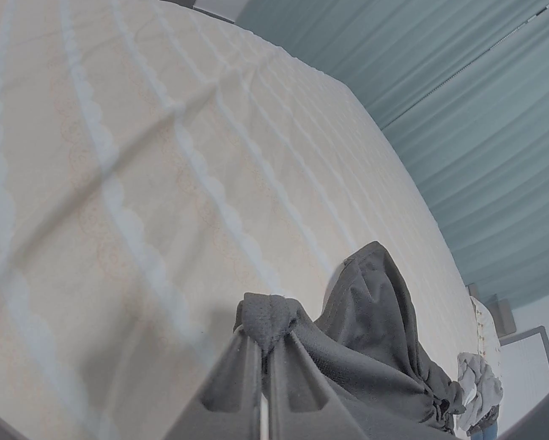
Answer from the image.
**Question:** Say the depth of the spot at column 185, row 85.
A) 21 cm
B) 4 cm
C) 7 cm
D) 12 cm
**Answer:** A)

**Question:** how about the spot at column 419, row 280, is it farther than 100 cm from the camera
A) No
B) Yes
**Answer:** A)

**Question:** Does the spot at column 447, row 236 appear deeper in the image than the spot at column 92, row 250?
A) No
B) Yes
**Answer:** B)

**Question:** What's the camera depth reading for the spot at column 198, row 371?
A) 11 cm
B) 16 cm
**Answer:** A)

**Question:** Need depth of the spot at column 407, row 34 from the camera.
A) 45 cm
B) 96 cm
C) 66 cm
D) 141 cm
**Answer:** B)

